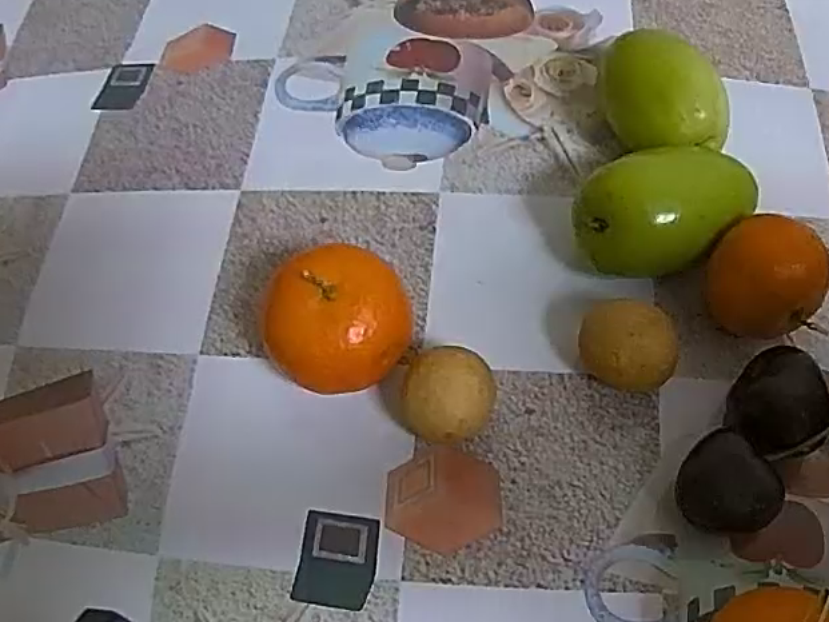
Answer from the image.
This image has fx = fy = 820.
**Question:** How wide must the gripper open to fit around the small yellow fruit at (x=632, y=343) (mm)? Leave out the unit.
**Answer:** 26

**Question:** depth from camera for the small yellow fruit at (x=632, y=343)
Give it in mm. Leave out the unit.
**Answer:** 211

